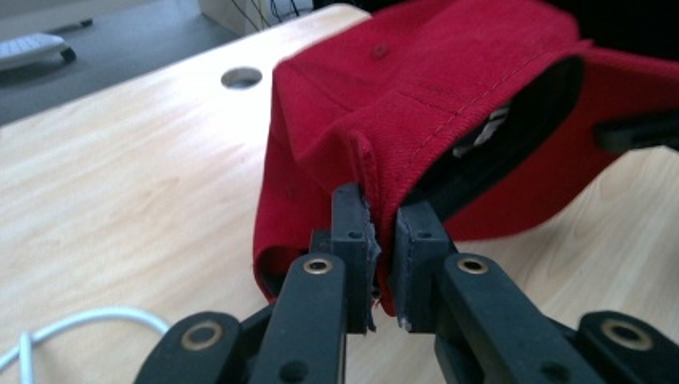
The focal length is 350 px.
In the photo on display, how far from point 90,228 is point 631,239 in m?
0.43

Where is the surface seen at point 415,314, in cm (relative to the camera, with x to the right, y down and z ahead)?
(1.8, 2.9, 8.2)

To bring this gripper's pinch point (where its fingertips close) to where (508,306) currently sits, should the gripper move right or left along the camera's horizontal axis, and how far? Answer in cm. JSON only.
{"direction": "right", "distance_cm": 1.8}

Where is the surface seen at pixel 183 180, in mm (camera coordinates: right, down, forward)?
(-138, -10, 309)

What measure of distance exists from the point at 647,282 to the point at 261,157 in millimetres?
323

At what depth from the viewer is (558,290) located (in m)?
0.24

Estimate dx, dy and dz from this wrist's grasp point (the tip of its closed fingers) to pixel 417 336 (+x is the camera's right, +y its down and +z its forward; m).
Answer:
(0.041, 0.088, 0.111)

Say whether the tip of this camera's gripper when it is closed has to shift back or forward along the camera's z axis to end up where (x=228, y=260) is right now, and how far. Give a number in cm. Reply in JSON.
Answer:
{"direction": "forward", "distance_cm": 14.6}

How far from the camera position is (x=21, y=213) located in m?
0.28

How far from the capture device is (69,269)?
0.25 metres

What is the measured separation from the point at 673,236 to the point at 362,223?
32.7 centimetres

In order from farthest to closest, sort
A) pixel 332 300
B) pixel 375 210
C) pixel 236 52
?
pixel 236 52 > pixel 375 210 > pixel 332 300

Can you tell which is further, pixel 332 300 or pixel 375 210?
pixel 375 210

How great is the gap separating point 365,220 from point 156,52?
1777mm

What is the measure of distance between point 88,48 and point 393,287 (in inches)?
76.99

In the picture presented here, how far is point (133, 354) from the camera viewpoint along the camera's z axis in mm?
214

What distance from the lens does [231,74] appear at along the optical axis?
0.42m

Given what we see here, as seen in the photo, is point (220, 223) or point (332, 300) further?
point (220, 223)

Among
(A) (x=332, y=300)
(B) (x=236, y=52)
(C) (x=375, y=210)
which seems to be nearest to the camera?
(A) (x=332, y=300)

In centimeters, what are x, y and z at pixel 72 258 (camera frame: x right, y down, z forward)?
(-19.8, 5.0, 25.7)

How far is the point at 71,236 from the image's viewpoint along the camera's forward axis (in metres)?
0.27

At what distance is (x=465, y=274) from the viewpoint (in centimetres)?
6.7

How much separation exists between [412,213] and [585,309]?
226mm

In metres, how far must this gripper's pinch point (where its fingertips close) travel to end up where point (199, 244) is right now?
0.20

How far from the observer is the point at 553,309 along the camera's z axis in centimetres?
23.6

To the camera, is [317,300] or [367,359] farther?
[367,359]

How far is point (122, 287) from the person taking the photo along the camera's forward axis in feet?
0.80
